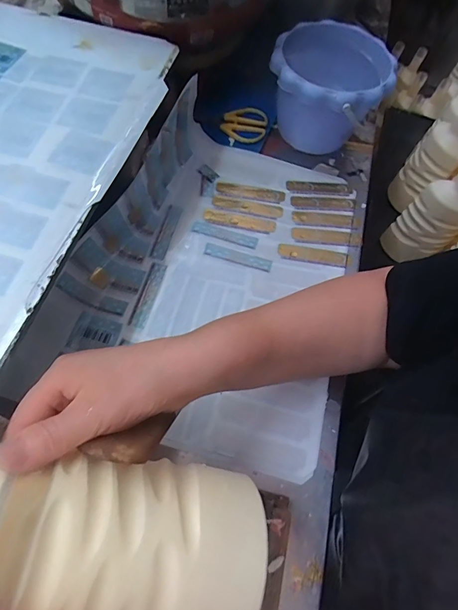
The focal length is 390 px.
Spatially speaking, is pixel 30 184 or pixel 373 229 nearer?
pixel 30 184

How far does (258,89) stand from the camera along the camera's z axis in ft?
1.919

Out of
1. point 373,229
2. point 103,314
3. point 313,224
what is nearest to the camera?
point 103,314

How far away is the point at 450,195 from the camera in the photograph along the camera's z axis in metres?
0.645

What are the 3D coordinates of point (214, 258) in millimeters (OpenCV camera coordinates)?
(-17, -55, 463)

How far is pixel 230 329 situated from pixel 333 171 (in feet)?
1.185

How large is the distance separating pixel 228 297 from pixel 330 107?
0.248 m

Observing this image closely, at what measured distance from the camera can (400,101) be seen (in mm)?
1357

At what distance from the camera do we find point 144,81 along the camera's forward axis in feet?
1.297

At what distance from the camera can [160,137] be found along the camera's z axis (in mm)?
419

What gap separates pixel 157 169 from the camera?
1.459 feet

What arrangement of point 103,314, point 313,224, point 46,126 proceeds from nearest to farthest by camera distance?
1. point 46,126
2. point 103,314
3. point 313,224

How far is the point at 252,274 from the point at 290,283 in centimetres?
4.6

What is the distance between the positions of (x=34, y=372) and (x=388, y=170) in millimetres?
1030

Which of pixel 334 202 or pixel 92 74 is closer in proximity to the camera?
pixel 92 74

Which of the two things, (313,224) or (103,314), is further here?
(313,224)

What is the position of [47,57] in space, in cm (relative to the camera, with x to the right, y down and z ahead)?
(-19.0, -25.9, 40.5)

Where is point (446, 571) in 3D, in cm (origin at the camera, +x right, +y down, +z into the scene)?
(12.0, 14.7, 21.3)

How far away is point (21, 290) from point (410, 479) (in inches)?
11.83

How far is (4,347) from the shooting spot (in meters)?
0.277

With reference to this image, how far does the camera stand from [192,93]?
0.459 m

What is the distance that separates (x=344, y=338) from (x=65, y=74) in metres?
0.378

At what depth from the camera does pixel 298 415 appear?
0.395m
